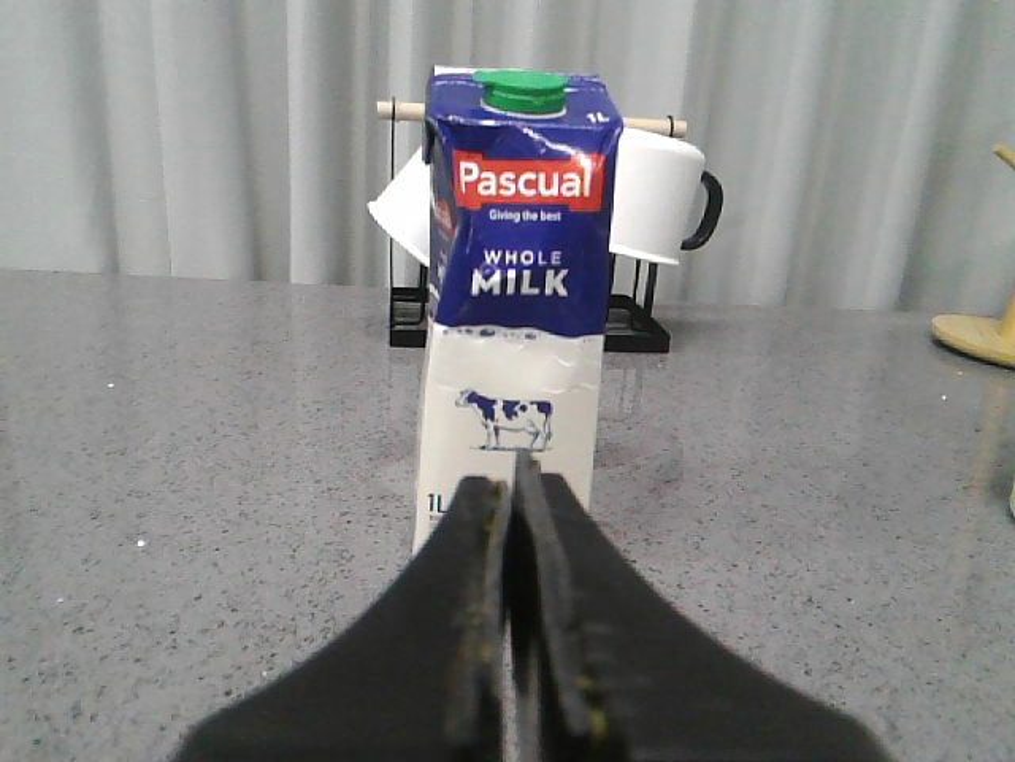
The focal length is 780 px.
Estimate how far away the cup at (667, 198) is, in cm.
55.4
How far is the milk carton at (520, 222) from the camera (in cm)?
30.3
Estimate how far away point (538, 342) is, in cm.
30.3
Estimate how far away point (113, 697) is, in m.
0.261
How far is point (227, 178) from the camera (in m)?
0.733
